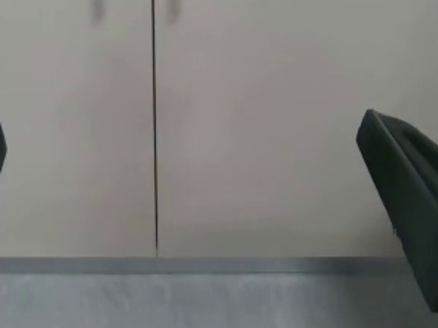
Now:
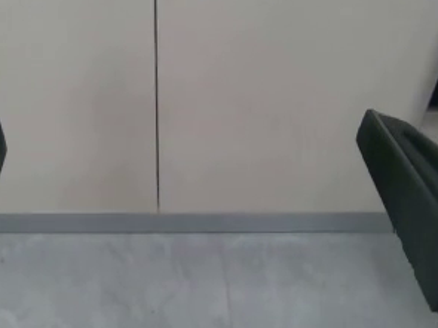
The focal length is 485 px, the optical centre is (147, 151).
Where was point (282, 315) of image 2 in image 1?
out of view
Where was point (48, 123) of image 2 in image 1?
[33, 165]
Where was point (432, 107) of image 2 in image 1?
out of view
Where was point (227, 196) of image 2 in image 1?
[233, 240]
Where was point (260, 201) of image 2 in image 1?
[269, 245]
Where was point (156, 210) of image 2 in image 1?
[155, 252]
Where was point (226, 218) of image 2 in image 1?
[231, 260]
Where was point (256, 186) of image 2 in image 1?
[265, 230]
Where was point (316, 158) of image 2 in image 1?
[333, 201]
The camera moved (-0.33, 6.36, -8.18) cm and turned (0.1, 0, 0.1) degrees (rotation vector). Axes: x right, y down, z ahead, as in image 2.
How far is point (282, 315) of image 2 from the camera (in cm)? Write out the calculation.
Same point in image 1: out of view, so can't triangulate
Depth ≈ 82.8 cm
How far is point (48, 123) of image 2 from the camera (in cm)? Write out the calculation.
Same point in image 1: (33, 165)
Lens distortion: small
With the camera's turn undone = (33, 165) rotated by (-0.1, 0, -0.1) degrees = (33, 166)
Parallax in y = 166 - 123 = 43 px
Pixels from centre = 166 - 151 = 15 px
Depth = (focal length · move down - pixels from centre · move ahead) / parallax = (485 · 6.36 - 15 · (-8.18)) / 43 = (3084.6 - (-122.7)) / 43 = 3207.3 / 43 = 74.6 cm
